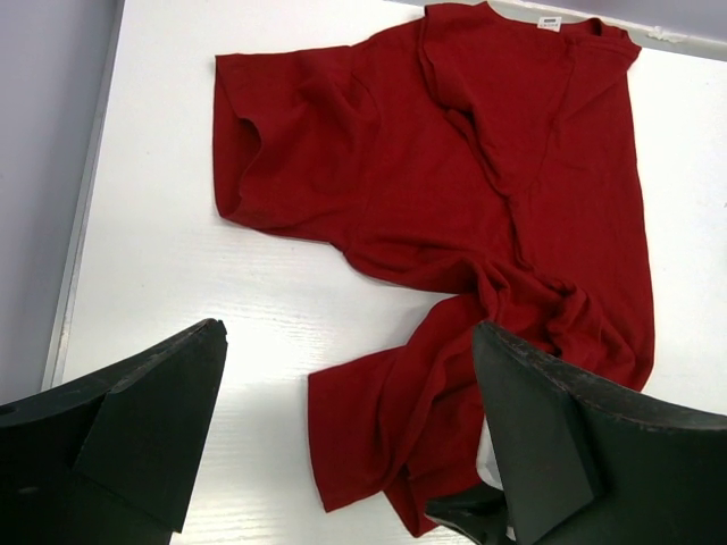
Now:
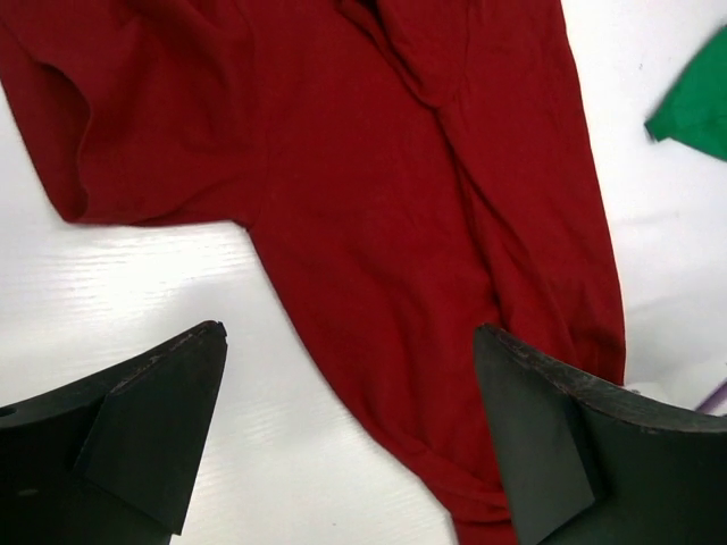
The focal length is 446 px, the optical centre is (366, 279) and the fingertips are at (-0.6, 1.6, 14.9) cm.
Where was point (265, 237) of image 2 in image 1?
[354, 261]
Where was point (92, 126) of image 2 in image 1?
[258, 159]
